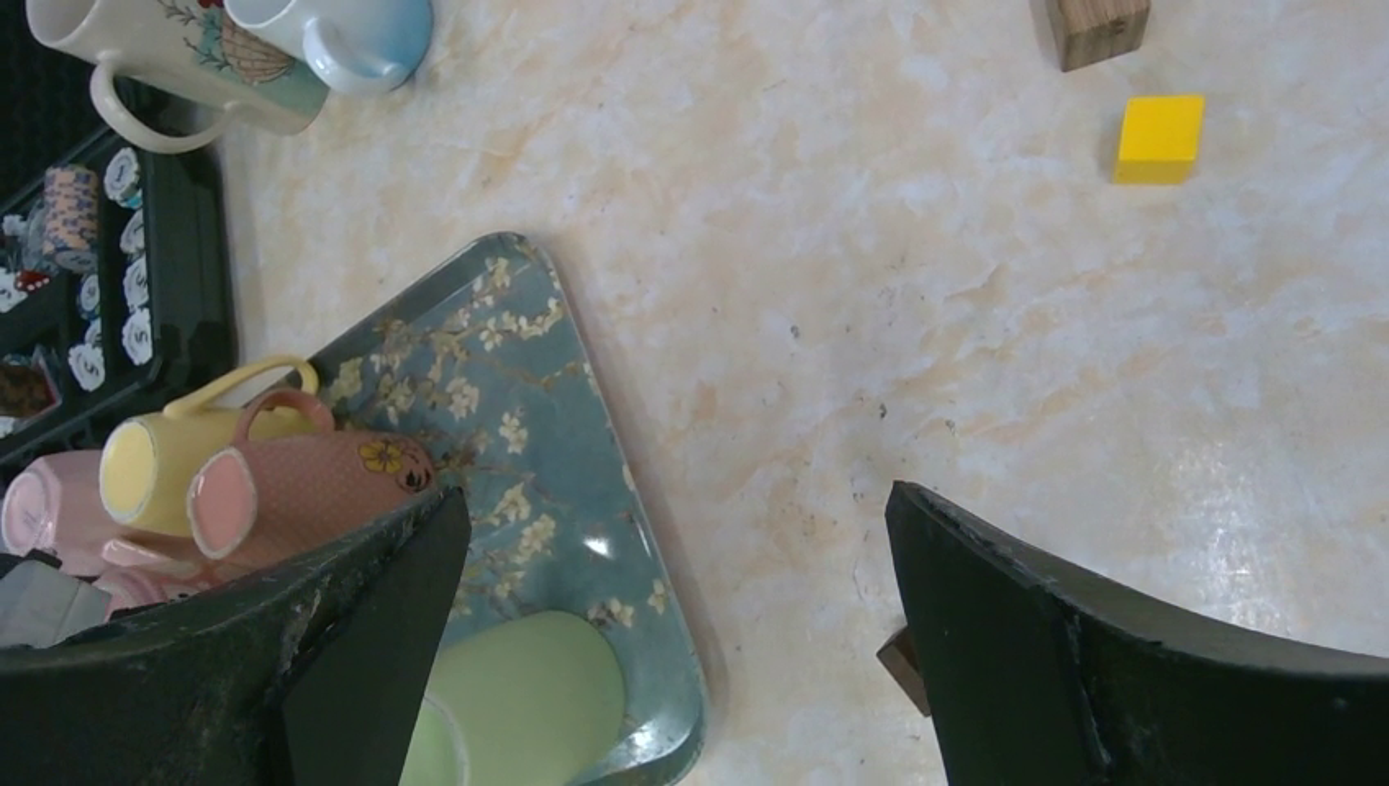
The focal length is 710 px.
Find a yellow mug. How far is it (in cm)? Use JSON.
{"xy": [161, 446], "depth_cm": 36.9}
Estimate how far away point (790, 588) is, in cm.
33.0
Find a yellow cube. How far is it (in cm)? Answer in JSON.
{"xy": [1160, 140], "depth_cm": 26.4}
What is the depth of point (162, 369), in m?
0.467
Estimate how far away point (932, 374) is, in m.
0.314
